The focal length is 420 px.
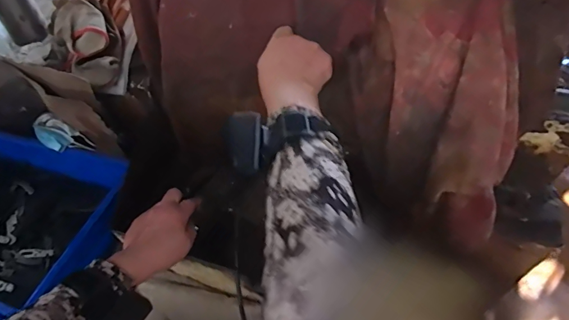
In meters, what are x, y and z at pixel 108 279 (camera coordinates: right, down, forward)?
(-0.196, 0.132, 0.468)

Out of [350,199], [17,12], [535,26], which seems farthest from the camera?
[17,12]

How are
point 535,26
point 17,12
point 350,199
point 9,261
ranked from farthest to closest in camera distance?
1. point 9,261
2. point 17,12
3. point 535,26
4. point 350,199

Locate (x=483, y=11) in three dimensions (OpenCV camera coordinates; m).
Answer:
(0.241, -0.182, 0.524)

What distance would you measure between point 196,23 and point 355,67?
226mm

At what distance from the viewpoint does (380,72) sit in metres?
0.57

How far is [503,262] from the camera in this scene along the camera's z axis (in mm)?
827

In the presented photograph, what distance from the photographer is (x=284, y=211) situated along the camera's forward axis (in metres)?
0.33

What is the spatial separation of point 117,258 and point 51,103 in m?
0.31

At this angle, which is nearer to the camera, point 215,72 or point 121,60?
point 215,72

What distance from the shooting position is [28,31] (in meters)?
0.72

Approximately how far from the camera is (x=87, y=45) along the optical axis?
660 mm

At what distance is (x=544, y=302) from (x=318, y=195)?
1392 millimetres

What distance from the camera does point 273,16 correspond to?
564mm

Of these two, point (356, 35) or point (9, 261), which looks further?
point (9, 261)

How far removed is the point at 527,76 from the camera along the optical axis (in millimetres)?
556

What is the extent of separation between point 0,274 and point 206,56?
0.56 meters

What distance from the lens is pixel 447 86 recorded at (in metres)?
0.57

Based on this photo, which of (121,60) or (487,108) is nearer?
(487,108)

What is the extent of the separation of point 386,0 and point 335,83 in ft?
0.41

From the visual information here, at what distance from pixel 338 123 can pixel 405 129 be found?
92 mm

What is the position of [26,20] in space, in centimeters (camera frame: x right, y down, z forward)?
(-45.5, -24.5, 70.0)

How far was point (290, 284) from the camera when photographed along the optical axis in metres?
0.28
